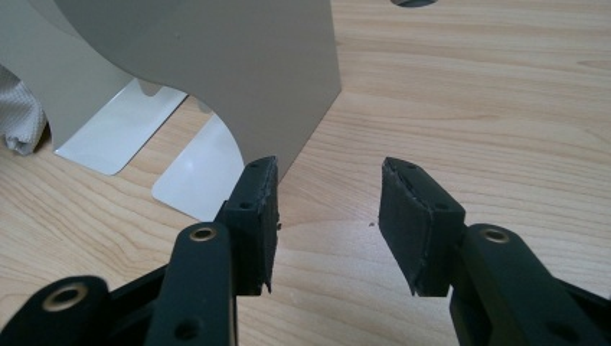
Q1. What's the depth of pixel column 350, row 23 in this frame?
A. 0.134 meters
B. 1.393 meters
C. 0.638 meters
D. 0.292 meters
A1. D. 0.292 meters

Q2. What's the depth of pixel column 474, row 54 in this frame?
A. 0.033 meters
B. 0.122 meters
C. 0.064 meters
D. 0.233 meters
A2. D. 0.233 meters

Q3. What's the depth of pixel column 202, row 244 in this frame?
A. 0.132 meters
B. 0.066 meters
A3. B. 0.066 meters

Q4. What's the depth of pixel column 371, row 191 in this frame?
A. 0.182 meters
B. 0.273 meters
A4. A. 0.182 meters

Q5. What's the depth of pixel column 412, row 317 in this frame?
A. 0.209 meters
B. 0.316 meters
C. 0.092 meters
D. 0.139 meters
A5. D. 0.139 meters

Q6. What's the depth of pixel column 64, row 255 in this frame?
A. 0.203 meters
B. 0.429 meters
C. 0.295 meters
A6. A. 0.203 meters

